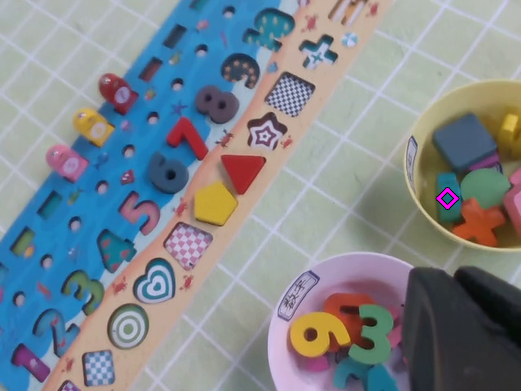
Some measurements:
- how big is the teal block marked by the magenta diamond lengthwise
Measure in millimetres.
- I'd put the teal block marked by the magenta diamond at 34 mm.
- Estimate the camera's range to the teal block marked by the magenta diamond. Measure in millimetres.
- Maybe 337 mm.
